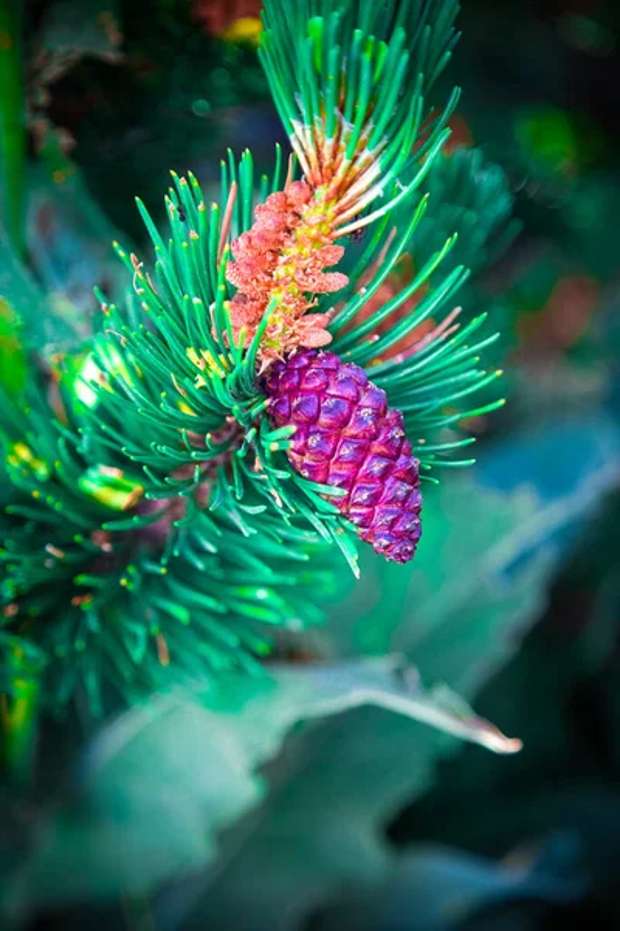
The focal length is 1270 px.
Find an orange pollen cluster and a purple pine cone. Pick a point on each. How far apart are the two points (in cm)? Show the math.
Orange pollen cluster: pixel (285, 270), depth: about 22.2 cm
Purple pine cone: pixel (351, 446), depth: about 22.1 cm
Gap in the image plane: about 3.3 cm
Depth gap = 22.2 - 22.1 = 0.1 cm
Distance = sqrt(gap in the image plane^2 + depth gap^2) = sqrt(3.3^2 + 0.1^2) = 3.3 cm
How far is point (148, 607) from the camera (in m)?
0.272
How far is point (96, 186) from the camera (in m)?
0.332
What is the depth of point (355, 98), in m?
0.217
